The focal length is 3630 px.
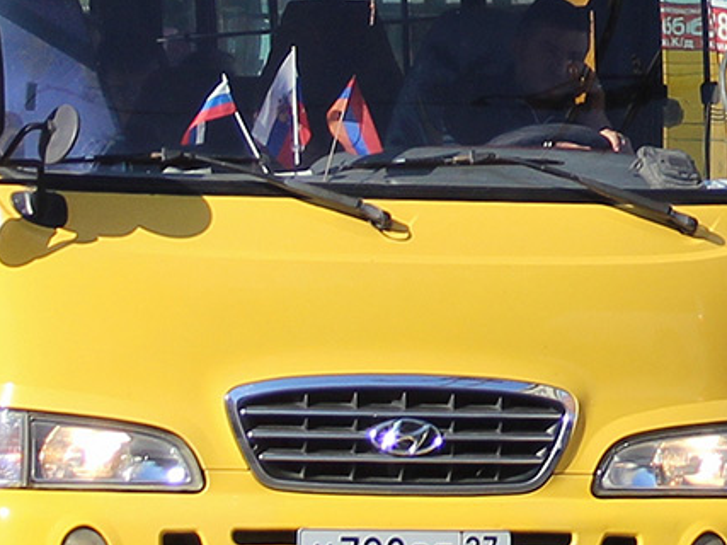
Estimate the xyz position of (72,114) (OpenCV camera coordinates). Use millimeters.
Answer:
(-656, -355, 8163)

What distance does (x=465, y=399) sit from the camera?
8.16 metres

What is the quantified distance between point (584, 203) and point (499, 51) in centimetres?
43

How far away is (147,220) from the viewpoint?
808cm

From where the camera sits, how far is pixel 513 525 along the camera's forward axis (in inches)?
320

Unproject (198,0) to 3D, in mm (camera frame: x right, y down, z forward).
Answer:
(-379, -623, 8308)

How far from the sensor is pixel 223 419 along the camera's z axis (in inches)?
316

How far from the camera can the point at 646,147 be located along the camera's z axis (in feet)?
28.0

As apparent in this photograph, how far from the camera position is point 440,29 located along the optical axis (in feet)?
27.7

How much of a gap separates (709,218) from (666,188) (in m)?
0.12

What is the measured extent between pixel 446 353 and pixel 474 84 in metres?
0.69

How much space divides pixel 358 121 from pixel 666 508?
44.2 inches

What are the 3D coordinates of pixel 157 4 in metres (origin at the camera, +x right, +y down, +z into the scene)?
(-0.47, -0.62, 8.31)

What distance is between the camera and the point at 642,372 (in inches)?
327

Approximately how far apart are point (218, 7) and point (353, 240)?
62 cm

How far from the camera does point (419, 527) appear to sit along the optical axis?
26.5ft

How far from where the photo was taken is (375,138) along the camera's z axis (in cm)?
830

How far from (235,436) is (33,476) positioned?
1.49 ft
